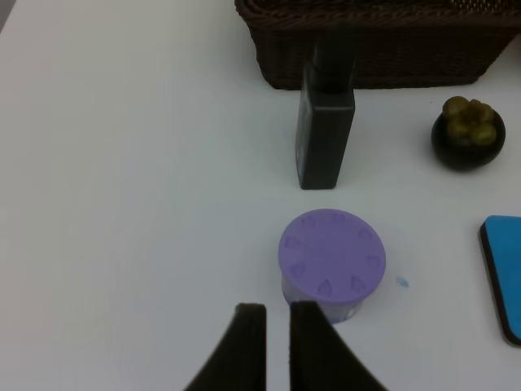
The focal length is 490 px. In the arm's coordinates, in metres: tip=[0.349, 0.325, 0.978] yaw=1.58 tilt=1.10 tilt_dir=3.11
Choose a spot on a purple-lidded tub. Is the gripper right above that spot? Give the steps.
Purple-lidded tub: at (330, 258)
Going straight down, the gripper lands: below the picture
Gap right in the picture ≈ 0.057 m
Gap up in the picture ≈ 0.133 m
Picture right, in the arm's axes = (cos(yaw), sin(yaw)) = (cos(1.58), sin(1.58)) = (-0.009, 1.000)
Picture up, in the arm's axes = (-sin(yaw), cos(yaw)) = (-1.000, -0.009)
Move = gap right * picture right + gap up * picture up = 0.057 * (-0.009, 1.000) + 0.133 * (-1.000, -0.009) = (-0.134, 0.056) m
Goal = tip + move = (0.349, 0.325) + (-0.134, 0.056) = (0.215, 0.381) m
Length of the move = sqrt((-0.134)^2 + 0.056^2) = 0.145 m
Lined up (within 0.02 m)? 0.145 >= 0.02, so no
